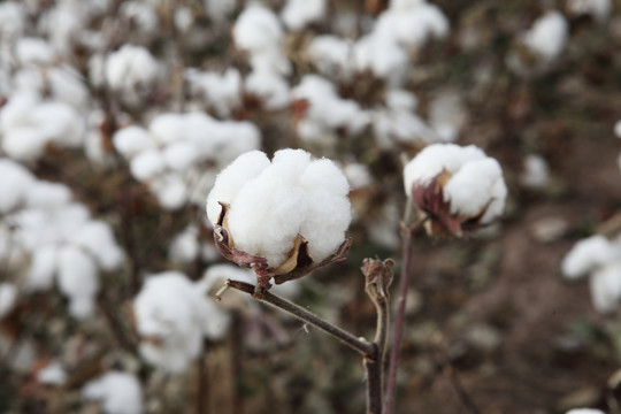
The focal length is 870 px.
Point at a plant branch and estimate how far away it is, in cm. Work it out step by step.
Pixel: (307, 317)
Edge pixels: (227, 280), (375, 351)
Apparent size = √((375 - 227)² + (351 - 280)²) = 164 px
Physical size ≈ 7.6 cm
Depth = focal length · physical size / apparent size = 870 · 7.6 / 164 = 40.3 cm
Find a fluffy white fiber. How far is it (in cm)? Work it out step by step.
Pixel: (283, 204)
Edge pixels: (209, 193), (350, 213)
Apparent size = √((350 - 209)² + (213 - 193)²) = 142 px
Physical size ≈ 6.5 cm
Depth = focal length · physical size / apparent size = 870 · 6.5 / 142 = 39.8 cm
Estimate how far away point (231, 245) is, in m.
0.40
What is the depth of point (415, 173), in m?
0.52
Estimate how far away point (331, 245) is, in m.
0.40
